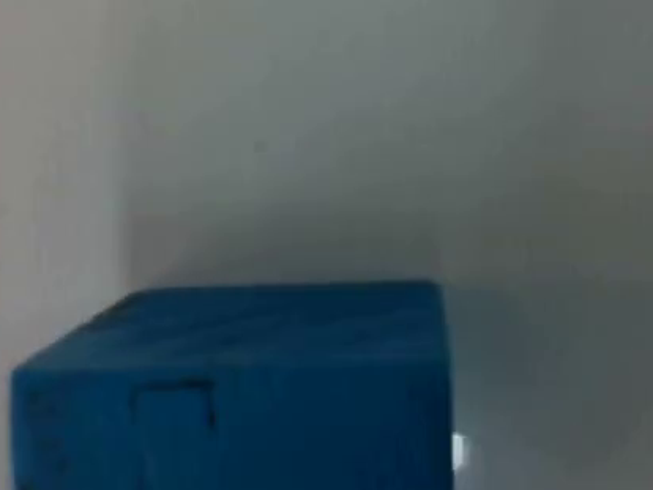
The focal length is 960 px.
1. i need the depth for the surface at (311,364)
102 mm
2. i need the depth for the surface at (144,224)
155 mm
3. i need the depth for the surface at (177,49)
151 mm
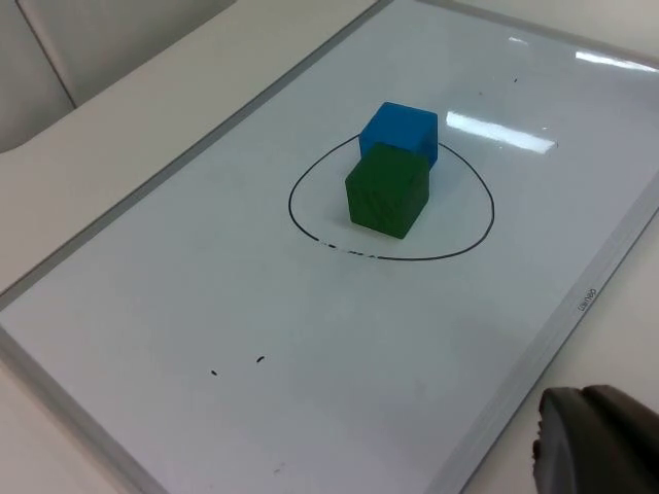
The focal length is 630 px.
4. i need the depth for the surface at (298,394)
432 mm
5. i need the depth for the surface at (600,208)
502 mm
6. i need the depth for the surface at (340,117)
622 mm
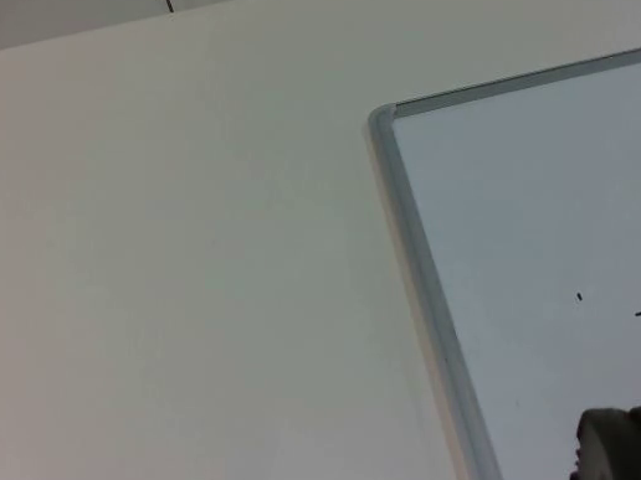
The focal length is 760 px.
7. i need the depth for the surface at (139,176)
585 mm
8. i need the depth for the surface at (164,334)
480 mm
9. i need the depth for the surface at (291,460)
410 mm
